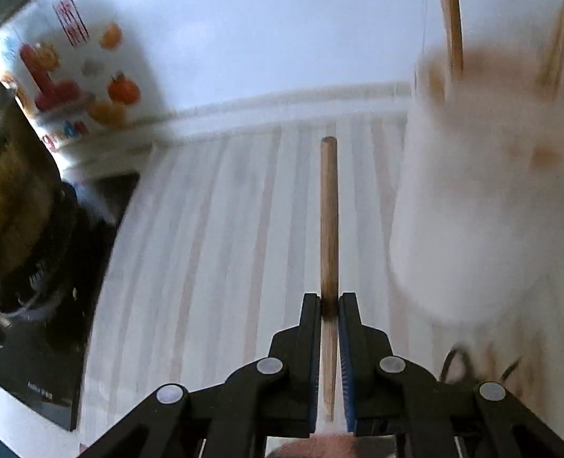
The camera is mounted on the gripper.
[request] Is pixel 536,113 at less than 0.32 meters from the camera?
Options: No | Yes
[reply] Yes
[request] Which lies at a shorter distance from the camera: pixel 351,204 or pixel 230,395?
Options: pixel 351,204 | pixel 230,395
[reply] pixel 230,395
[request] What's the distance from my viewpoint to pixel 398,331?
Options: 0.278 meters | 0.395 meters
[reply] 0.278 meters
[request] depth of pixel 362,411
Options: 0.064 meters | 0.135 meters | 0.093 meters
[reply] 0.064 meters
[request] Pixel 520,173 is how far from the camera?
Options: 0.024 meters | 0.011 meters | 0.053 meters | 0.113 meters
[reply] 0.113 meters
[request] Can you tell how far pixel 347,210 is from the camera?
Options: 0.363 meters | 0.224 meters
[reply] 0.363 meters
